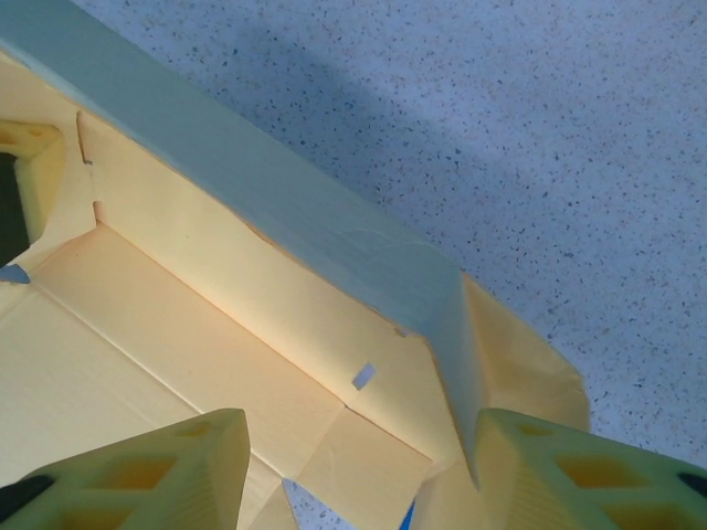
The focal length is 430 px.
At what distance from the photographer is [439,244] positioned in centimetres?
29.6

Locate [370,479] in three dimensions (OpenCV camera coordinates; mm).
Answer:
(6, 87, 177)

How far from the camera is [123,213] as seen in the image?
19.0 cm

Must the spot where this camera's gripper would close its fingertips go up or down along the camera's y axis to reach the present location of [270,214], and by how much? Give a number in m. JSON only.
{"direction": "up", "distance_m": 0.047}

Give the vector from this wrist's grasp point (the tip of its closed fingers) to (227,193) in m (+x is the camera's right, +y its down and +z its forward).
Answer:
(-0.030, -0.052, 0.004)

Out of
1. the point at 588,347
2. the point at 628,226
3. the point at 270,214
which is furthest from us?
the point at 628,226

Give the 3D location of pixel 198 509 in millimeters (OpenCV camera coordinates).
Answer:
(-25, 38, 68)

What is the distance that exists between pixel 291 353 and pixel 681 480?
15.0cm

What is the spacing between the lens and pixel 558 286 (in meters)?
0.304

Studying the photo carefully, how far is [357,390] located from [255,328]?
53mm

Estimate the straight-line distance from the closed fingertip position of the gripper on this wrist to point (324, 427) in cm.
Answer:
9.8

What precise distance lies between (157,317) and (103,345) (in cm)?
2.4

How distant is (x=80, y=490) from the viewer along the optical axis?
0.061 metres

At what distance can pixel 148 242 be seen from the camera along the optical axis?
19.4 centimetres

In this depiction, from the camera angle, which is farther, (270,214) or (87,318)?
(87,318)

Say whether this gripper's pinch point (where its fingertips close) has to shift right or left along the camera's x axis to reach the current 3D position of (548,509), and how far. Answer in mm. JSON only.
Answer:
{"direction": "right", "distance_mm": 26}

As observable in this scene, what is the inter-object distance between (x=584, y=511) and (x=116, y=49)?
0.158m

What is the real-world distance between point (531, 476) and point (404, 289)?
4.8 cm

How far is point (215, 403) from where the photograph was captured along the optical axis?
185 mm

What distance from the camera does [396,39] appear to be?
1.045 ft

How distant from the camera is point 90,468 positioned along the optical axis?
0.218 ft

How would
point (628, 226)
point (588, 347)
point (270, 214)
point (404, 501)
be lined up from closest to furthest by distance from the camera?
point (270, 214), point (404, 501), point (588, 347), point (628, 226)

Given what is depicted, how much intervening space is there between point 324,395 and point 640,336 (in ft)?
0.811

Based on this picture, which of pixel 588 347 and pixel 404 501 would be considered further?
pixel 588 347

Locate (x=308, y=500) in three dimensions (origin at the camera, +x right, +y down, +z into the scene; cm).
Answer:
(-2.7, 13.7, 25.4)

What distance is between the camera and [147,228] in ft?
0.614

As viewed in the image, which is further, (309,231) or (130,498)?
(309,231)
